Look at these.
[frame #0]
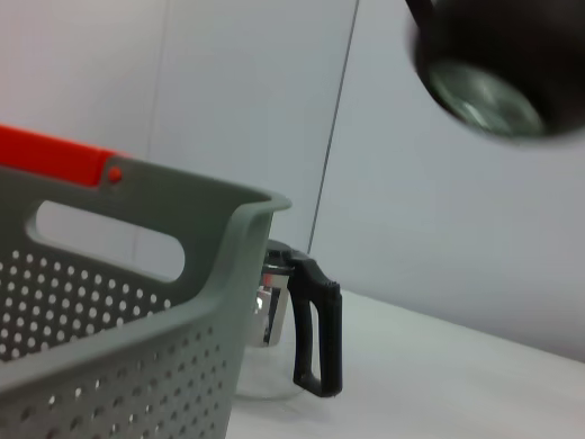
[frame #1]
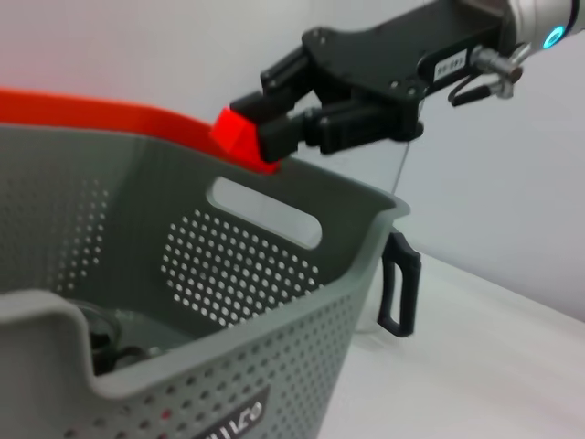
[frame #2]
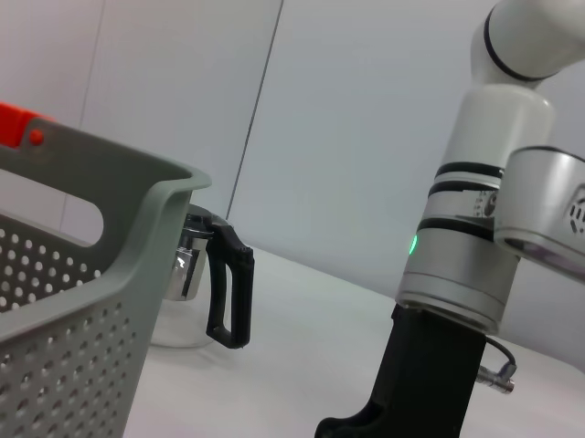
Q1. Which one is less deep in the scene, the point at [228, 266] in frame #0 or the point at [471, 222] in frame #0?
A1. the point at [228, 266] in frame #0

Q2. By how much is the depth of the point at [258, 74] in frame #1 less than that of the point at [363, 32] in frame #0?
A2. 30.6 cm

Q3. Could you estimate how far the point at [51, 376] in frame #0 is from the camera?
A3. 18.4 cm

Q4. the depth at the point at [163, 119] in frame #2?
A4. 69.0 cm

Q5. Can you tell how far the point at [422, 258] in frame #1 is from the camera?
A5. 94.6 cm

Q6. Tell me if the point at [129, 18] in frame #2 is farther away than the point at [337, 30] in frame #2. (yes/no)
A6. no

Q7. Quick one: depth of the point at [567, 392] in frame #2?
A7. 67.1 cm

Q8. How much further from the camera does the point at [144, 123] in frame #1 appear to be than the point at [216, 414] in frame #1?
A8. 22.7 cm

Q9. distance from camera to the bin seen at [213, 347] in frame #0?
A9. 28.7 cm

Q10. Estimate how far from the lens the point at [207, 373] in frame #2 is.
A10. 47.9 cm

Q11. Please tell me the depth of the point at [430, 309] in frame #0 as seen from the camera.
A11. 92.6 cm

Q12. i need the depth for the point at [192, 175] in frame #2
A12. 27.3 cm

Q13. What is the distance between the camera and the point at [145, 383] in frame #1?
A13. 18.2 cm

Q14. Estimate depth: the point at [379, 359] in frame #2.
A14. 60.9 cm

